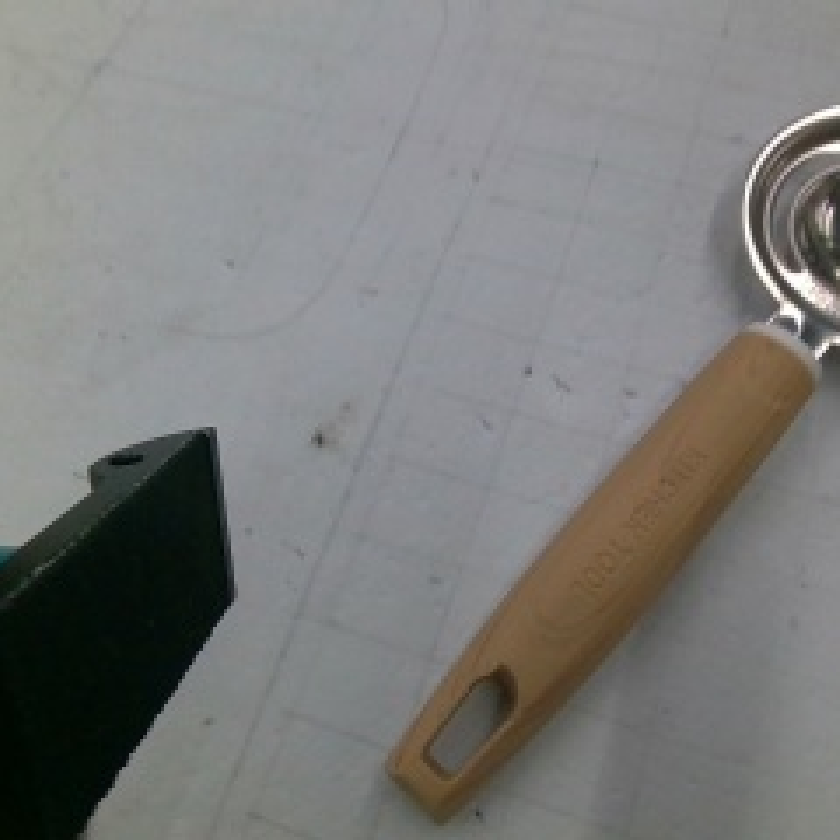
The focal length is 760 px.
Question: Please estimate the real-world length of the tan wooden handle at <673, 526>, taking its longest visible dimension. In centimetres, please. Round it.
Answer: 12 cm end to end.

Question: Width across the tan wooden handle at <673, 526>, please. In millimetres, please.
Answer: That'd be about 23 mm.

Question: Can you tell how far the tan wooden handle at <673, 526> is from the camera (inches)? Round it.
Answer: The camera is 6 in from the tan wooden handle at <673, 526>.

